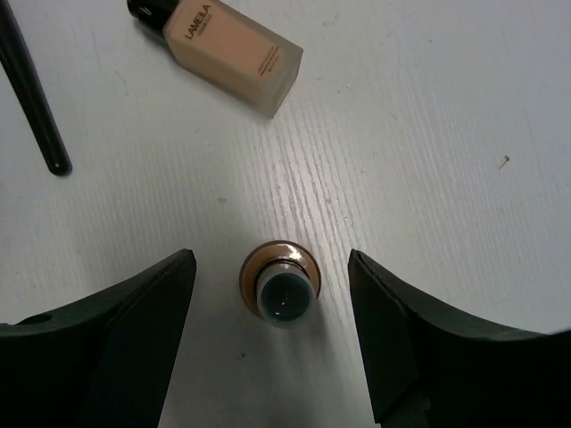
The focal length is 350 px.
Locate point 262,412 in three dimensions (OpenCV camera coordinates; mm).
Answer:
(-13, 111, 199)

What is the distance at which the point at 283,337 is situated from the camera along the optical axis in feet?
0.662

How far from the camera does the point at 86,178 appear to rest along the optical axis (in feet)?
0.652

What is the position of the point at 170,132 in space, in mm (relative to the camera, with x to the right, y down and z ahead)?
(-67, -51, 204)

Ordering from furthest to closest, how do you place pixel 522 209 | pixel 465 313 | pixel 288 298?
pixel 522 209 → pixel 288 298 → pixel 465 313

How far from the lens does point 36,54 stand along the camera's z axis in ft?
0.658

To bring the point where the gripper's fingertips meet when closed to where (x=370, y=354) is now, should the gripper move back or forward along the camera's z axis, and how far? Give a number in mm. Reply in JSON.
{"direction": "back", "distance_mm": 37}

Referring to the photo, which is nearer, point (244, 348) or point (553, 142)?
point (244, 348)

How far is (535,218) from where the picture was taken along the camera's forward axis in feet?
0.711

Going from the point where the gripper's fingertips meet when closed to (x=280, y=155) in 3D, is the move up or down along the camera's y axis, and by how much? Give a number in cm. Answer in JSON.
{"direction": "up", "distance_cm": 5.4}

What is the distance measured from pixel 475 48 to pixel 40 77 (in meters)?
0.265

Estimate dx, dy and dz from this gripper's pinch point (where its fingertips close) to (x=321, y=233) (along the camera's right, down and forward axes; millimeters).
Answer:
(27, -8, 57)

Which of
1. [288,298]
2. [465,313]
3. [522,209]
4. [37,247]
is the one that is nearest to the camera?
[465,313]

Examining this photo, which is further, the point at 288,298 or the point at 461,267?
the point at 461,267

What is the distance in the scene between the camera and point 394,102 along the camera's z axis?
214mm

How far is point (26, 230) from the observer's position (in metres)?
0.195

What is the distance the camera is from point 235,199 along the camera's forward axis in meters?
0.204

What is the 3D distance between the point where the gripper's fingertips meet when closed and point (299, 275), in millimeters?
39

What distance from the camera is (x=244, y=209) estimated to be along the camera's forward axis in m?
0.204

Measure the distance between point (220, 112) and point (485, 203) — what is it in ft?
0.561

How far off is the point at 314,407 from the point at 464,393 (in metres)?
0.163

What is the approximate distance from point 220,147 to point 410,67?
12.8 centimetres

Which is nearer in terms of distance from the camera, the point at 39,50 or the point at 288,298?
the point at 288,298

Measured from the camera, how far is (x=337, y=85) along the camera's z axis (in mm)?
212

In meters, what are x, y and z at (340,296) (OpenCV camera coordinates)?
(0.032, 0.045, 0.205)

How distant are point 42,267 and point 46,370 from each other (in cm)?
16.7

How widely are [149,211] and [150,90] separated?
72 millimetres
